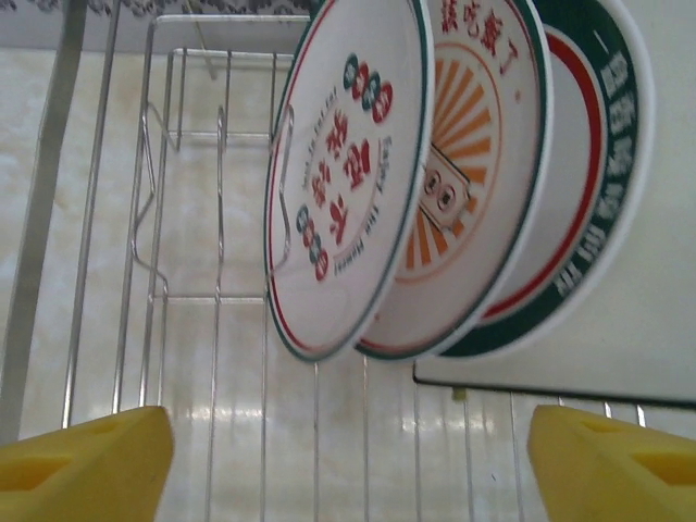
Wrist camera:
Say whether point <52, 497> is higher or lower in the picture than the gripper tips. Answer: In the picture, point <52, 497> appears lower than the gripper tips.
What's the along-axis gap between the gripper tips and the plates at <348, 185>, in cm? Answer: That'd be 12.3 cm.
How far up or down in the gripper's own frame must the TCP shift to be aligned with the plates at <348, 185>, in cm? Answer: Move 2.0 cm up.
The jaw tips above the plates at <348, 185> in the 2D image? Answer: No.
